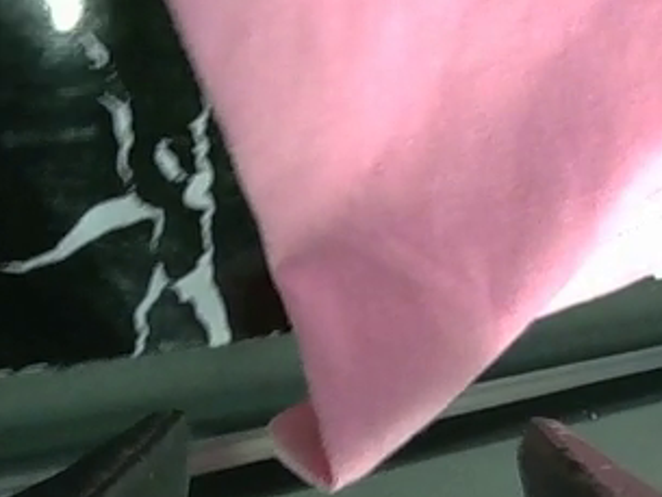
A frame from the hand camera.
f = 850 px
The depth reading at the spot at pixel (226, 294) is 146 mm.
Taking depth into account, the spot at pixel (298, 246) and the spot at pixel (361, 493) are 75 mm apart.
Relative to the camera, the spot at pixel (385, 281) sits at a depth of 149 mm.
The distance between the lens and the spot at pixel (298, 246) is 146 mm.
